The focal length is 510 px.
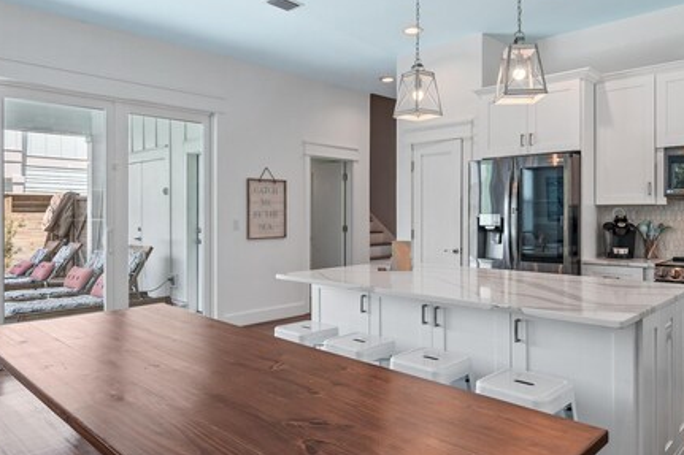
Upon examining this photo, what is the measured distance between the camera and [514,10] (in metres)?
4.23

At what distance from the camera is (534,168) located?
14.3 feet

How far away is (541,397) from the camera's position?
1.96 metres

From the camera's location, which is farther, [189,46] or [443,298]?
[189,46]

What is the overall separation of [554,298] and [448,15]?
290 cm

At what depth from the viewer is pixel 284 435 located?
109 cm

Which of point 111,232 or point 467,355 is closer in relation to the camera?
point 467,355

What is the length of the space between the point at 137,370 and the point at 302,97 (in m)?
5.23

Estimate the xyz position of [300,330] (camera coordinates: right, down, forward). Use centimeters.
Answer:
(-24, 59, 295)

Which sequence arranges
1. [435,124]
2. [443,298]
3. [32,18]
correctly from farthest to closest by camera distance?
[435,124]
[32,18]
[443,298]

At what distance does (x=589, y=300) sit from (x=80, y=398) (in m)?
2.05

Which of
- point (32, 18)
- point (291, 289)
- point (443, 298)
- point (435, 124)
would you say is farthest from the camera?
point (291, 289)

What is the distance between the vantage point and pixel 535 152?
440cm

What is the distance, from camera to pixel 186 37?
4870mm

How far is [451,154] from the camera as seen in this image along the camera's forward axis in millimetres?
5074

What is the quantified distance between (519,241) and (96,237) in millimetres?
3813

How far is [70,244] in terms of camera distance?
15.1 feet

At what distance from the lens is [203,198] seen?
18.0 ft

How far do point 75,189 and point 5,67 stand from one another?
1.13 meters

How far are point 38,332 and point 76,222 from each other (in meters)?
2.86

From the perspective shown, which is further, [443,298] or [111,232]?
[111,232]

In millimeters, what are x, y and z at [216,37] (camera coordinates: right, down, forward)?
(-1206, -1832, 4867)

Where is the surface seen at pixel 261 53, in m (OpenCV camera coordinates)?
(-0.86, -1.85, 5.37)
